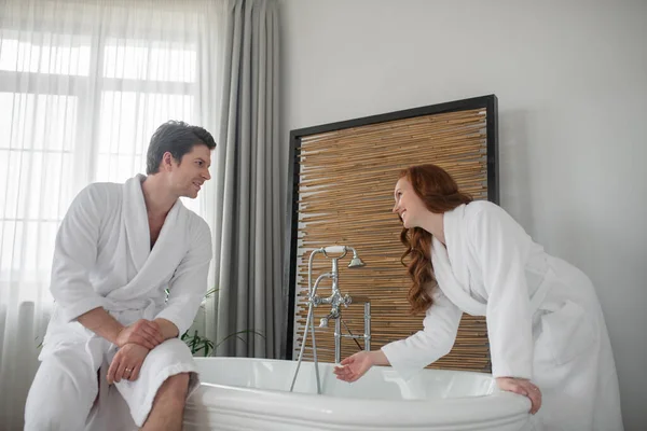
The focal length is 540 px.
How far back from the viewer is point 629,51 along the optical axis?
2.41 m

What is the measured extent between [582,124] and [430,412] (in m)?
1.75

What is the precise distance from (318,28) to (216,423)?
2.73 meters

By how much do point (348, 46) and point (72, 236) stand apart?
86.7 inches

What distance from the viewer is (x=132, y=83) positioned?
3482 mm

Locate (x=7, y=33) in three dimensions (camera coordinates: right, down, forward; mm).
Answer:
(-1993, -1144, 3387)

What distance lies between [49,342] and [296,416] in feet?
2.94

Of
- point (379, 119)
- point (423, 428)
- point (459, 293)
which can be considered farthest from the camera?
point (379, 119)

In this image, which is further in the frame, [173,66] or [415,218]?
[173,66]

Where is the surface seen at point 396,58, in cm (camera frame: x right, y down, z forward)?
(42, -91, 313)

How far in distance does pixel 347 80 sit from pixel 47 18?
195cm

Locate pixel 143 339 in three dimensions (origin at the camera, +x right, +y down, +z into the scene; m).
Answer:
(-0.53, 0.37, 1.60)

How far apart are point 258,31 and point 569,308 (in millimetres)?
2704

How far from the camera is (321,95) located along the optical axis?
135 inches

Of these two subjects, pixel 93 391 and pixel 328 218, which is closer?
pixel 93 391

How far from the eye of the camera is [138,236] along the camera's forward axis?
1.81 m

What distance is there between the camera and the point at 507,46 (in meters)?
2.71

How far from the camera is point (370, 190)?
2.91 metres

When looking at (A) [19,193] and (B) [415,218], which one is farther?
(A) [19,193]

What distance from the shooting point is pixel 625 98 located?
2.38 meters

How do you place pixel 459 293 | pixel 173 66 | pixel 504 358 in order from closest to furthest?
pixel 504 358, pixel 459 293, pixel 173 66

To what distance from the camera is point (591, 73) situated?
247 cm

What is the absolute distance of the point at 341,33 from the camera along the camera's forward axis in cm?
340
